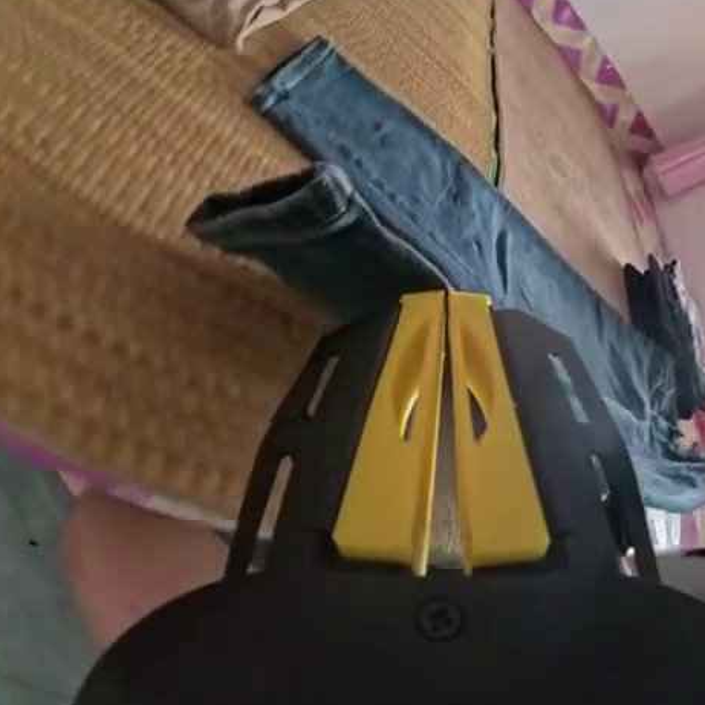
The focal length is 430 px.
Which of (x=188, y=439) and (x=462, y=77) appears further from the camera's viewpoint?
(x=462, y=77)

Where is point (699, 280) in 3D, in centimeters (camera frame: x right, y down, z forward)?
(252.2, -46.5, 242.5)

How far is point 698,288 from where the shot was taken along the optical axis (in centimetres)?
240.5

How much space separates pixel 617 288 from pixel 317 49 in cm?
132.6

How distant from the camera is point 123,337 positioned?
15.47 inches

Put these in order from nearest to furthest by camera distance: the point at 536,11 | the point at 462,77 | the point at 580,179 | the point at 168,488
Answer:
1. the point at 168,488
2. the point at 462,77
3. the point at 580,179
4. the point at 536,11

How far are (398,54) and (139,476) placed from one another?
2.962ft

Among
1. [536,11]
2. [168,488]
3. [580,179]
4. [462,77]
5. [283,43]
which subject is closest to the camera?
[168,488]

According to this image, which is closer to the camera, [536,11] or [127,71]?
[127,71]

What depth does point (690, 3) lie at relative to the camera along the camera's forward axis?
163.9 cm

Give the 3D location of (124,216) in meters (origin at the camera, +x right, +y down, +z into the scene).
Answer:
(-0.252, -0.135, 0.424)

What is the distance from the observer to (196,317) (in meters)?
0.441

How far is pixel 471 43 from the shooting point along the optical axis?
1118mm

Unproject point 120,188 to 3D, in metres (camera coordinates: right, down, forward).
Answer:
(-0.264, -0.166, 0.424)

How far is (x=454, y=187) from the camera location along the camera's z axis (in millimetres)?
770

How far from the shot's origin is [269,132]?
551 mm

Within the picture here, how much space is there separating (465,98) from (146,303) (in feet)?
3.034

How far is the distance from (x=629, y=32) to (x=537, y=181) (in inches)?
92.76

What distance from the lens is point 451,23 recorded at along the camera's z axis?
106.5 centimetres

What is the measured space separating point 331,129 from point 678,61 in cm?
331.8

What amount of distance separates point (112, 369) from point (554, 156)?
5.002 ft

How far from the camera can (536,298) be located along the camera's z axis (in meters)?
0.855
